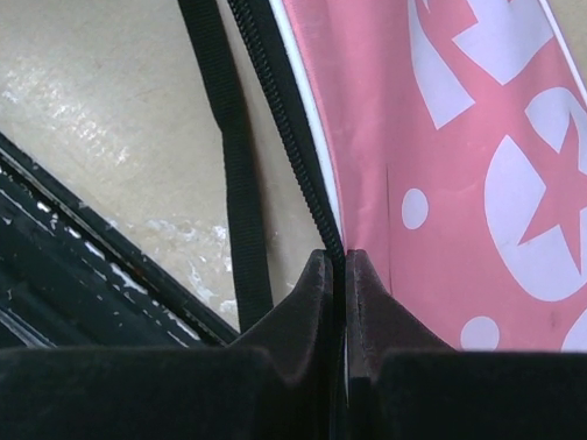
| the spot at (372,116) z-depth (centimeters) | 22.4 |
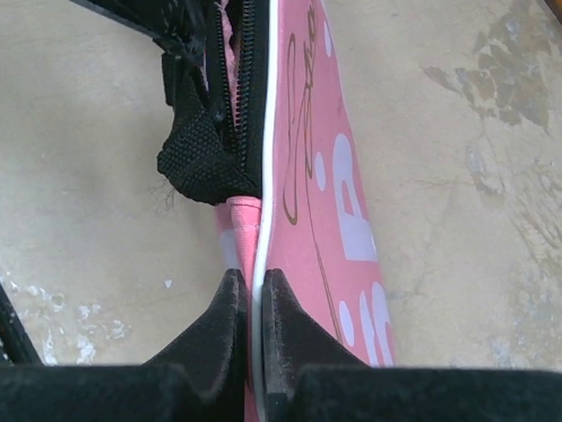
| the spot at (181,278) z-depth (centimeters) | 34.2 |
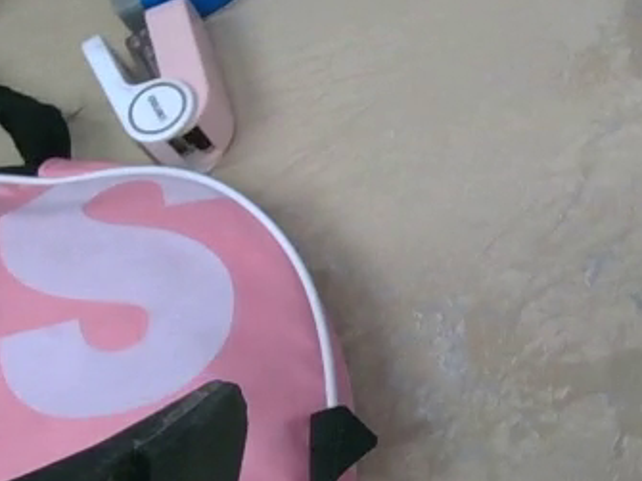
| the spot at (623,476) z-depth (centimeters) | 22.4 |
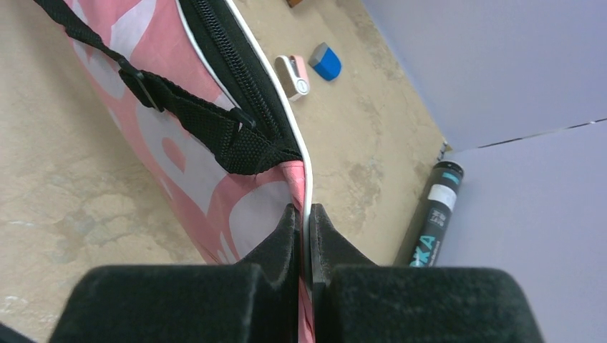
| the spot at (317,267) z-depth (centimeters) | 7.5 |
